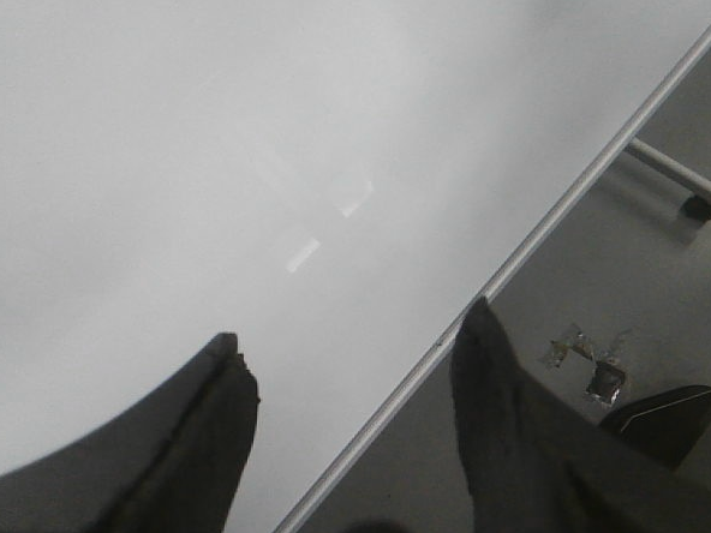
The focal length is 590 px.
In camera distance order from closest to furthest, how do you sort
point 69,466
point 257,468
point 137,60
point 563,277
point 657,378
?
point 69,466, point 137,60, point 257,468, point 657,378, point 563,277

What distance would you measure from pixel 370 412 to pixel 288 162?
0.200 metres

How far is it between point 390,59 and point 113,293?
0.659 ft

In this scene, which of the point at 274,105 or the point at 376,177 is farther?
the point at 376,177

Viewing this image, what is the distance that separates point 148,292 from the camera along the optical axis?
0.308 m

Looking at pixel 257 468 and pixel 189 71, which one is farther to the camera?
pixel 257 468

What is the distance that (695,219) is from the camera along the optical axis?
3.800 ft

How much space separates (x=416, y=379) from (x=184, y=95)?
0.877 feet

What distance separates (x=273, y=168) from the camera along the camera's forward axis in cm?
32.4

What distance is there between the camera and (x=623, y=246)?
1.159 m

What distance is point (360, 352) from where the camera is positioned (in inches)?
16.04

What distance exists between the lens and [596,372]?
1.086 m

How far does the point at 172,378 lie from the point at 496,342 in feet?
0.189

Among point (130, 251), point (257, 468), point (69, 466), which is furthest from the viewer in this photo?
point (257, 468)

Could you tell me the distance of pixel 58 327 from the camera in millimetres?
289

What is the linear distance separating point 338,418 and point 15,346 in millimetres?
212

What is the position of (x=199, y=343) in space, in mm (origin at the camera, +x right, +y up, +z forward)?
(-88, -44, 336)

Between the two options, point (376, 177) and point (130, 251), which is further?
point (376, 177)

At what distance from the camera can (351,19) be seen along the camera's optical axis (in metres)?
0.319

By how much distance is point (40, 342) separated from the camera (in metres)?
0.287

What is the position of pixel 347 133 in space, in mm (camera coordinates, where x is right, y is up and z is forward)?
(-5, 78, 343)

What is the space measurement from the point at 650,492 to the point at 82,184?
0.266m

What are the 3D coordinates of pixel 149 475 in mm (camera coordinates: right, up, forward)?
(-25, -26, 74)
